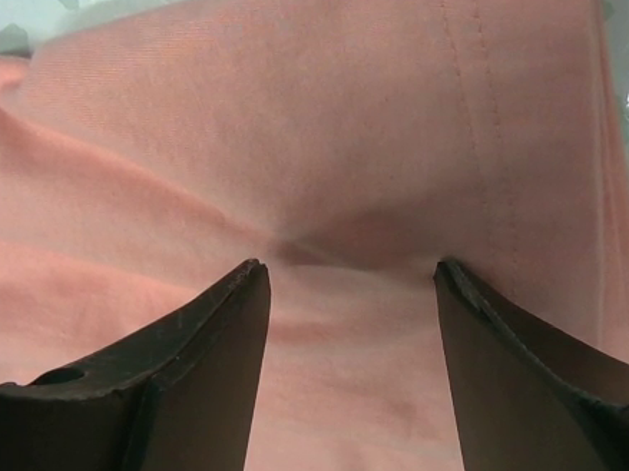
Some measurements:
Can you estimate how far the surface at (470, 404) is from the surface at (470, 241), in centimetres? about 4.3 cm
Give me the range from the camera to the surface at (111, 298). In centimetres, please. about 18.7 cm
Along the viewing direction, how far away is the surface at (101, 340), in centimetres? about 19.4 cm
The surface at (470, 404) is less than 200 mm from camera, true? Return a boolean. true
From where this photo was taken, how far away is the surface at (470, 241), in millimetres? about 137 mm
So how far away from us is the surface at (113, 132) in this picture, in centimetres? about 14.9 cm
